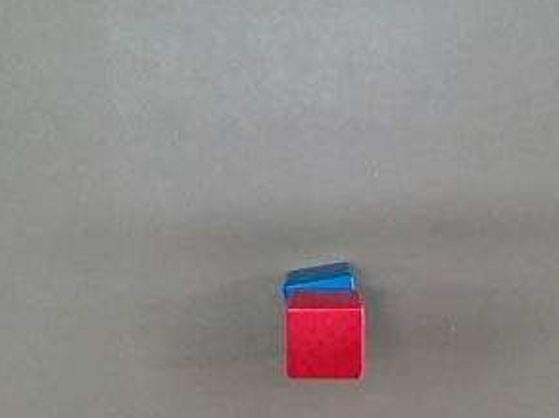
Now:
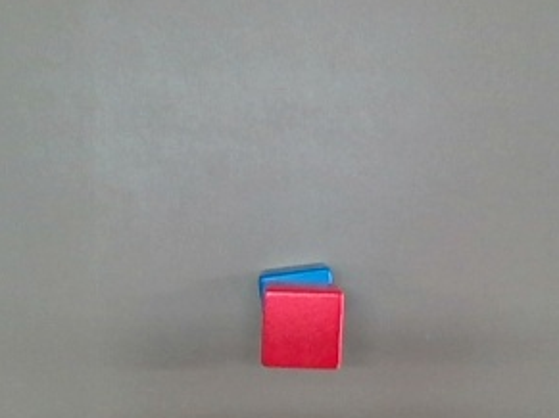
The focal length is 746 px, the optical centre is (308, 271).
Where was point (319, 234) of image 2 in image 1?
[342, 234]
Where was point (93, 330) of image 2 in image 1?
[129, 333]
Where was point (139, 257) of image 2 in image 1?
[168, 263]
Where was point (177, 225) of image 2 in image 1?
[203, 230]
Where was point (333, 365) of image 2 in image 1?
[356, 374]
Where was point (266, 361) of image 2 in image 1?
[291, 373]
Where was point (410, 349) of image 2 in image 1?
[435, 341]
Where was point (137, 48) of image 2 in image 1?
[153, 58]
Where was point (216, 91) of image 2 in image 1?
[233, 96]
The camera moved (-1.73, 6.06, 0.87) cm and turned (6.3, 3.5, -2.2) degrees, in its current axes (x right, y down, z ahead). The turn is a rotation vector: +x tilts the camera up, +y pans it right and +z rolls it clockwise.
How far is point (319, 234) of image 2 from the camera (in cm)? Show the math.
In image 1: (342, 234)
Lens distortion: small
Corrected for the turn = (342, 234) rotated by (-6.3, -3.5, 2.2) degrees = (296, 317)
Parallax in y = 317 - 234 = 83 px
Pixels from centre = 317 - 271 = 46 px
Depth = (focal length · move down - pixels from centre · move ahead) / parallax = (746 · 6.06 - 46 · 0.87) / 83 = (4520.76 - 40.02) / 83 = 4480.74 / 83 = 54.0 cm
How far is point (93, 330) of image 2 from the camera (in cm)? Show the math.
In image 1: (129, 333)
Lens distortion: small
Corrected for the turn = (129, 333) rotated by (-6.3, -3.5, 2.2) degrees = (73, 410)
Parallax in y = 410 - 330 = 80 px
Pixels from centre = 410 - 271 = 139 px
Depth = (focal length · move down - pixels from centre · move ahead) / parallax = (746 · 6.06 - 139 · 0.87) / 80 = (4520.76 - 120.93) / 80 = 4399.83 / 80 = 55.0 cm
